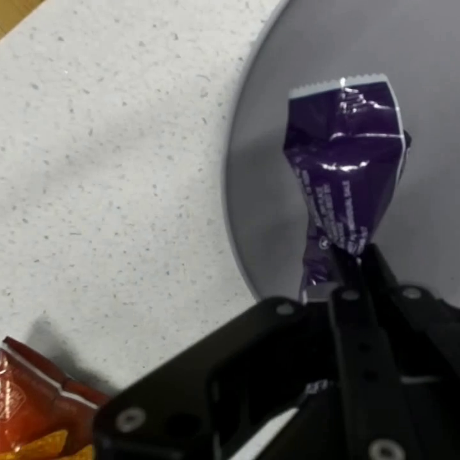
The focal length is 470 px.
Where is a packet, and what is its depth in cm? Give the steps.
Location: (346, 144)
Edges: (339, 79), (360, 253)
Size in pixels = sqrt((360 - 339)**2 + (253 - 79)**2) = 175 px
True size ~ 5.4 cm
Distance from the camera = focal length * true size / size in pixels = 470 * 5.4 / 175 = 14.5 cm
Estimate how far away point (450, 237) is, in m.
0.241
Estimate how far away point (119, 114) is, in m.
0.222
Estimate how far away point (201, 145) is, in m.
0.228
